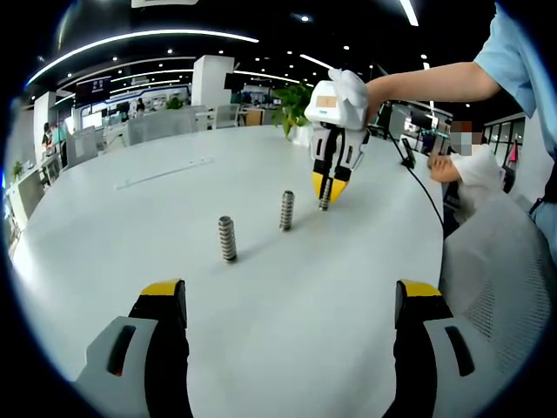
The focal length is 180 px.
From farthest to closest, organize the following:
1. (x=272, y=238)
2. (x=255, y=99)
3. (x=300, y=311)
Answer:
(x=255, y=99) > (x=272, y=238) > (x=300, y=311)

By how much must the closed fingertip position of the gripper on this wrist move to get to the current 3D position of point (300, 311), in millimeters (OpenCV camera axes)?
(11, 45, 40)

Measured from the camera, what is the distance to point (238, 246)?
225 mm

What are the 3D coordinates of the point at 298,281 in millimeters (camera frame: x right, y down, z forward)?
(14, 84, 187)

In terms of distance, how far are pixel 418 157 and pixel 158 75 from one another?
7203mm

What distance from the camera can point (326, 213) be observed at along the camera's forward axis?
0.309 m

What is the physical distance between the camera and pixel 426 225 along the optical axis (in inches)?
11.73

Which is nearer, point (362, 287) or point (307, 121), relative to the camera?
point (362, 287)

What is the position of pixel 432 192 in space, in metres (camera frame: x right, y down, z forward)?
(0.486, -0.036, 0.472)

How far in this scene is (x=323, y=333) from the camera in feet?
0.443

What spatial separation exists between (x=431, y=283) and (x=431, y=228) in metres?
0.163

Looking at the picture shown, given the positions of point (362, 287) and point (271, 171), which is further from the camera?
point (271, 171)

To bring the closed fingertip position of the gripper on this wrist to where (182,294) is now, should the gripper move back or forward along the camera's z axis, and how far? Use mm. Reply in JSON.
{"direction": "back", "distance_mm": 29}

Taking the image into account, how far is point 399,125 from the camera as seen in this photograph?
4698 millimetres

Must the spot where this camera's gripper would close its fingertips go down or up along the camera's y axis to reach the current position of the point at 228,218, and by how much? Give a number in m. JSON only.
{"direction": "up", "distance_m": 0.044}

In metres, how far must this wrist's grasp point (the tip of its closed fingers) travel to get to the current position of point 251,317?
0.065

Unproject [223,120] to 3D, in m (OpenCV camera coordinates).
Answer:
(-1.086, -1.436, 2.830)

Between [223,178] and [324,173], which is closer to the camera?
[324,173]

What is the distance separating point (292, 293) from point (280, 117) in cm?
74.2

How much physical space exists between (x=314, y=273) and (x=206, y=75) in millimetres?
5759

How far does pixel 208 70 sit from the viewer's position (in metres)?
3.915

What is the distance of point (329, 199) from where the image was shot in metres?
0.311

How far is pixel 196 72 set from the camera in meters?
3.976

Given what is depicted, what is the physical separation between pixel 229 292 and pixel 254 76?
22.162 feet

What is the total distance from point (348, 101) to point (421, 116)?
19.505ft

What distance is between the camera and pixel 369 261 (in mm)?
217

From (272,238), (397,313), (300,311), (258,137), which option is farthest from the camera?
(258,137)
